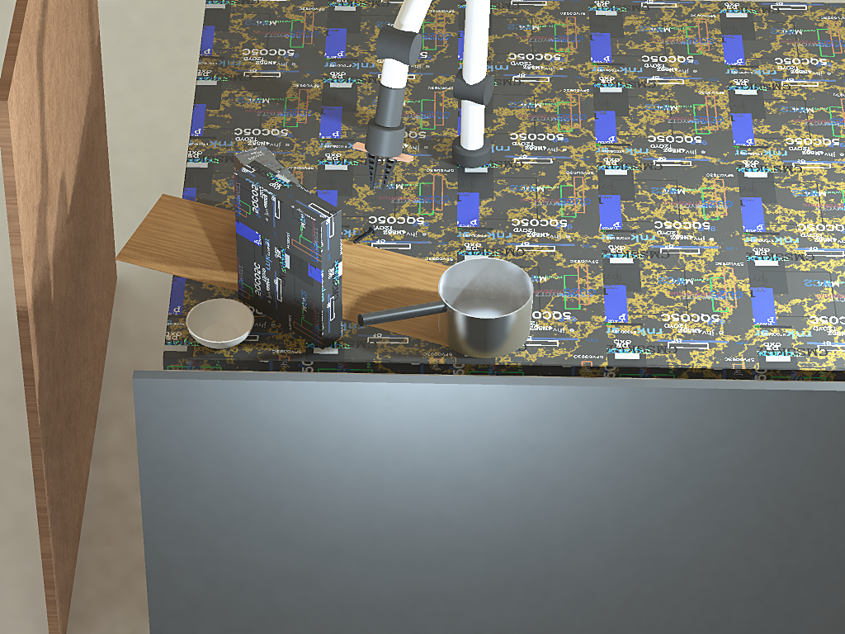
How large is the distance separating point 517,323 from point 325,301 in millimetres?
343

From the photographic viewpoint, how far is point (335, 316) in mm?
5258

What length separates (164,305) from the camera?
259.00 inches

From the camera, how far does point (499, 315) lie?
5.348 metres

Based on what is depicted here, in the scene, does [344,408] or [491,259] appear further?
[491,259]

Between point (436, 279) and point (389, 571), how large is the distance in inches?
24.05

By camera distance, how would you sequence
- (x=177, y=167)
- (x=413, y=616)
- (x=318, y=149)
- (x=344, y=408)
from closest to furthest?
(x=344, y=408) → (x=413, y=616) → (x=318, y=149) → (x=177, y=167)

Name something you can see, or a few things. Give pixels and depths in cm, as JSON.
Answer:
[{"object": "bowl", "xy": [219, 323], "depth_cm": 532.3}, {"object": "pot", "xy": [475, 308], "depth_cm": 536.3}]

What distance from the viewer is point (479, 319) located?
5.203m

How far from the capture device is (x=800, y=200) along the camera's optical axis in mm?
5625

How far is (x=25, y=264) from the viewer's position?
5138mm

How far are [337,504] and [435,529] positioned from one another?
0.175 metres

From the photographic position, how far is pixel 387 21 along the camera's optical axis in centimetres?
606.2

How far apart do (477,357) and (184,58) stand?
2.263 m

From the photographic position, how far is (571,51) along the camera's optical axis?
598.8cm

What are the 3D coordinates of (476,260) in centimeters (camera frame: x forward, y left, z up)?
(532.9, -9.7, 10.2)

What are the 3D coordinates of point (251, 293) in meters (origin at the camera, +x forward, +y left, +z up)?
(5.344, 0.309, 0.042)

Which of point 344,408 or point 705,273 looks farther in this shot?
point 705,273
